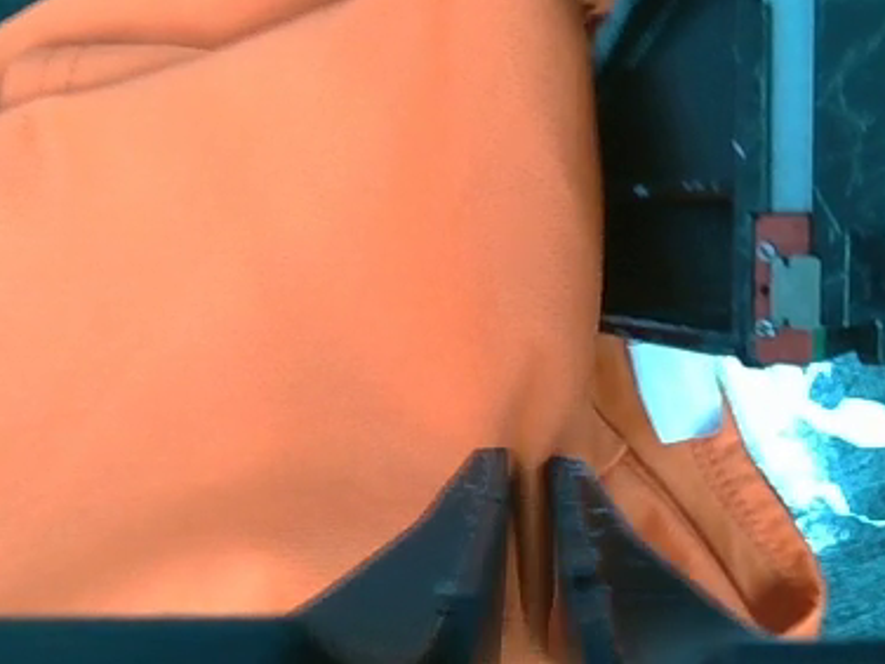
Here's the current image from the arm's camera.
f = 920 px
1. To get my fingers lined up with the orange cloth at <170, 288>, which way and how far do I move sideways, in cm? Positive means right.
-7.6
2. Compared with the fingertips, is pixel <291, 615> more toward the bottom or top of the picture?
bottom
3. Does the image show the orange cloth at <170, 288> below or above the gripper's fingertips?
above
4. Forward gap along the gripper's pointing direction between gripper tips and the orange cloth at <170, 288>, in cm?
5.3
